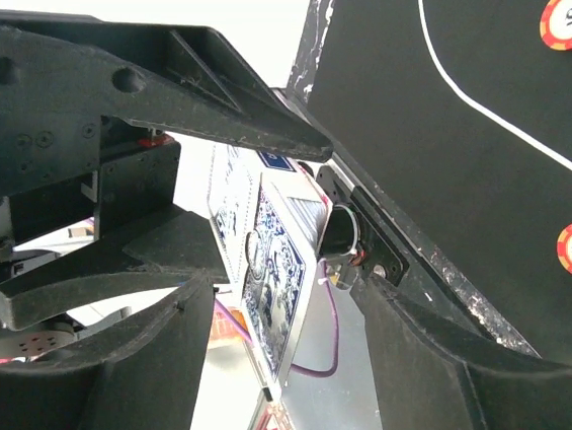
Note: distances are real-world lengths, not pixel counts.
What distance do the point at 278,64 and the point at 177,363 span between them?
629 millimetres

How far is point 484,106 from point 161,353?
1.095 feet

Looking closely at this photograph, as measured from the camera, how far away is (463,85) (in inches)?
13.69

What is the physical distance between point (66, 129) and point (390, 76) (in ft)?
1.17

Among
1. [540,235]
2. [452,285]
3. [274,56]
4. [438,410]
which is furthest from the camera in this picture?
[274,56]

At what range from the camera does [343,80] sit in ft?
1.64

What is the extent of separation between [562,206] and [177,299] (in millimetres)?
288

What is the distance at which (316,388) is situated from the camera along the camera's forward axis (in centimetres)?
64.6

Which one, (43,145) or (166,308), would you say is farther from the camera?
(43,145)

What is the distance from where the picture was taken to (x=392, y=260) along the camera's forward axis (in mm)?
449

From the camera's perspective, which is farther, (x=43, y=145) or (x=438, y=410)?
(x=43, y=145)

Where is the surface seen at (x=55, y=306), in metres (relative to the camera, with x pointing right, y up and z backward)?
(-0.096, -0.038, -0.164)

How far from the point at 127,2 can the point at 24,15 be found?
47.1 cm

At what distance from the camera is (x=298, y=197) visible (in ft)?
0.42

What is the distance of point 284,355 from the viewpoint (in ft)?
0.41

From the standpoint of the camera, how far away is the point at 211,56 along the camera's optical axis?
0.582 ft

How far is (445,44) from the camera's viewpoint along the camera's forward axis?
0.36 m

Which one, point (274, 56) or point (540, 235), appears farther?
point (274, 56)

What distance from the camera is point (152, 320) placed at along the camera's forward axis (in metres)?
0.10

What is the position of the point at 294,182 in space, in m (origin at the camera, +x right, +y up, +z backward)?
(0.003, 0.011, -0.137)

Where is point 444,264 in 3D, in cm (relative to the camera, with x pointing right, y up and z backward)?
(15.7, -4.9, -38.9)

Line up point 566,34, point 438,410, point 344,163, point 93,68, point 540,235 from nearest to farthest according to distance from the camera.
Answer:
point 438,410
point 93,68
point 566,34
point 540,235
point 344,163

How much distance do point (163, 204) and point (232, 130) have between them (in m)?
0.09
